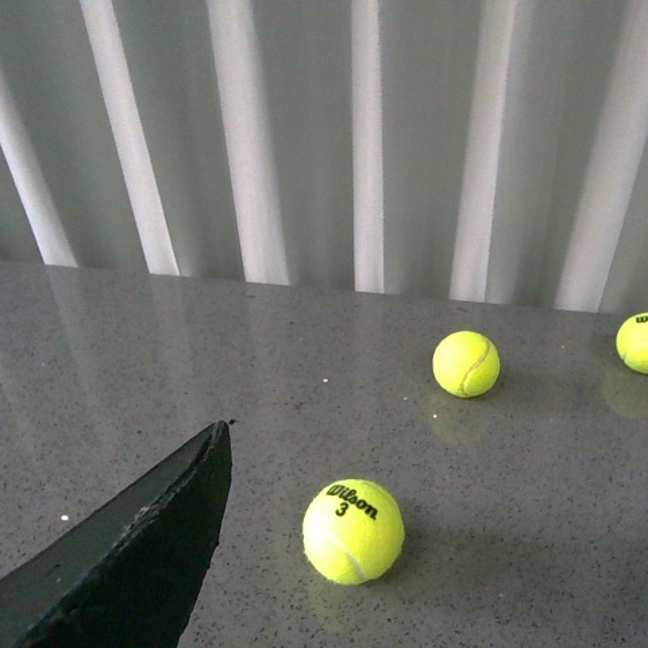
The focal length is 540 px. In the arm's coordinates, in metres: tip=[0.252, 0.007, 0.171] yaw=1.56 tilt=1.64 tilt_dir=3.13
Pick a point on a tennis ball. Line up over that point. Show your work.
Tennis ball: pixel (351, 525)
Spot straight below the gripper: below the image
Gap right in the image: about -0.033 m
Gap up in the image: about 0.170 m
Image right, in the arm's axes = (cos(yaw), sin(yaw)) = (cos(1.56), sin(1.56)) = (0.011, 1.000)
Image up, in the arm's axes = (-sin(yaw), cos(yaw)) = (-1.000, 0.011)
Move = gap right * image right + gap up * image up = -0.033 * (0.011, 1.000) + 0.170 * (-1.000, 0.011) = (-0.170, -0.031) m
New position = tip + move = (0.252, 0.007) + (-0.170, -0.031) = (0.082, -0.024) m
Distance to move = sqrt((-0.170)^2 + (-0.031)^2) = 0.173 m
Already lined up (within 0.02 m)? 0.173 >= 0.02, so no
